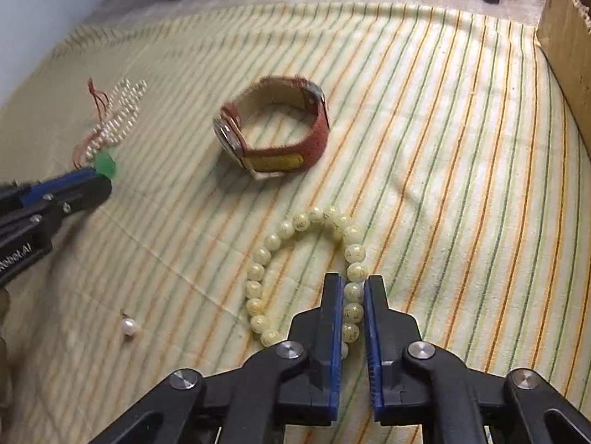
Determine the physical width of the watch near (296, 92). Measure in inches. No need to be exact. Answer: 2 inches
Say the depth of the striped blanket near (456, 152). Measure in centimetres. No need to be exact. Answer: 16 centimetres
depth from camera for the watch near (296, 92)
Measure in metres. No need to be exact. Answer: 0.18 metres
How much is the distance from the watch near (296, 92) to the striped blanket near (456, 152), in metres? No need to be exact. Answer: 0.09 metres
